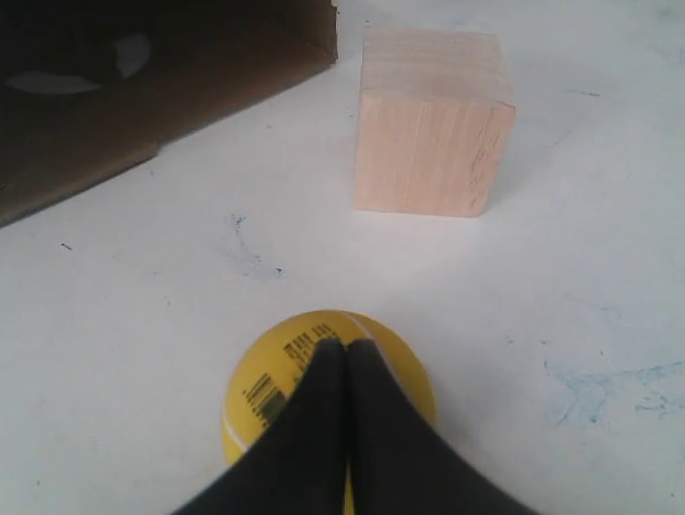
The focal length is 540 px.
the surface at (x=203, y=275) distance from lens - 21 cm
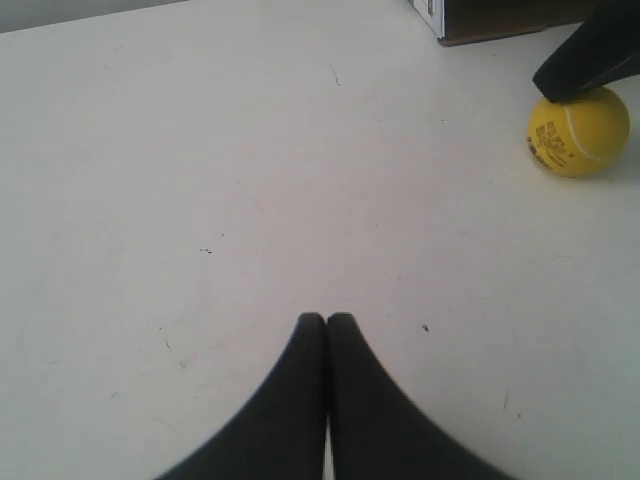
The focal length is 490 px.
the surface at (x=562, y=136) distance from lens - 29 cm
